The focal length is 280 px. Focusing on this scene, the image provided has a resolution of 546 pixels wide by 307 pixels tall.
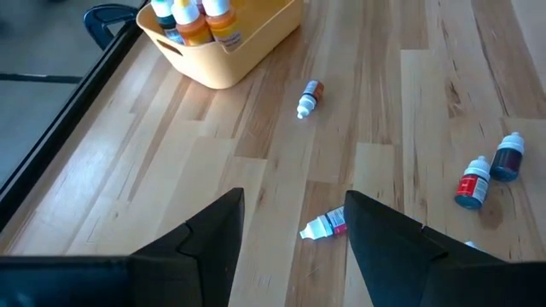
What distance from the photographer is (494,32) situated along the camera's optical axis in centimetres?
33.1

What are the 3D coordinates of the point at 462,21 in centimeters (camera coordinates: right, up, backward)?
(24.1, 17.2, -35.1)

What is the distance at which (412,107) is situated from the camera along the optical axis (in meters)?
0.294

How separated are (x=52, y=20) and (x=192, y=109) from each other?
10.368ft

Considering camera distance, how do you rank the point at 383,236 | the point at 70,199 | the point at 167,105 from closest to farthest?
1. the point at 383,236
2. the point at 70,199
3. the point at 167,105

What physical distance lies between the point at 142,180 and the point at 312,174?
18.6 centimetres

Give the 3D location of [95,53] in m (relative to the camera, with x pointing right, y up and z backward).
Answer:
(-1.368, 0.784, -2.093)

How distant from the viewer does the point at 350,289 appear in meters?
0.212

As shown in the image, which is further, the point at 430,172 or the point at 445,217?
the point at 430,172

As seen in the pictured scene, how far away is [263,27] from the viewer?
338 millimetres

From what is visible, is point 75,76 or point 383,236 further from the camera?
point 75,76

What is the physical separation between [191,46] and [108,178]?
0.176m

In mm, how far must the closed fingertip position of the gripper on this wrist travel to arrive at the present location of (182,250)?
57

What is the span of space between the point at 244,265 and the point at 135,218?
12.7 centimetres

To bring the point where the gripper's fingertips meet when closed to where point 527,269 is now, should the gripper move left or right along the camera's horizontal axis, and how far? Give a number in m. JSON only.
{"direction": "right", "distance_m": 0.025}

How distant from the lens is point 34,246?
0.281 metres

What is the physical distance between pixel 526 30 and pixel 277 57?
0.981 feet

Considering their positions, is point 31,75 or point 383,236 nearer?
point 383,236

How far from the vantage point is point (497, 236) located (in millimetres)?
214

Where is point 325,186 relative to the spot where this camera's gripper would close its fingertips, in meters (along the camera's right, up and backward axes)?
(0.038, -0.010, -0.153)

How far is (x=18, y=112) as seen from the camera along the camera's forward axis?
1.851 metres

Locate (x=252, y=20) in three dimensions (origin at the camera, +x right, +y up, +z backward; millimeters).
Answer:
(-35, 206, -421)

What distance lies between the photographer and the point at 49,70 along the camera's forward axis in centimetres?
207.7

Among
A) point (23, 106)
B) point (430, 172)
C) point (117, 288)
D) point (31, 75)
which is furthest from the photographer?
point (31, 75)

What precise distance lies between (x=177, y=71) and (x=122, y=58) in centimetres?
11.5

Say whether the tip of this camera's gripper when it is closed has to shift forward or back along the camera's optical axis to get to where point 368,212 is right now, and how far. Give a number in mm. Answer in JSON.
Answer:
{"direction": "back", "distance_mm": 25}

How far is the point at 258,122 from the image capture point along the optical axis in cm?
31.9
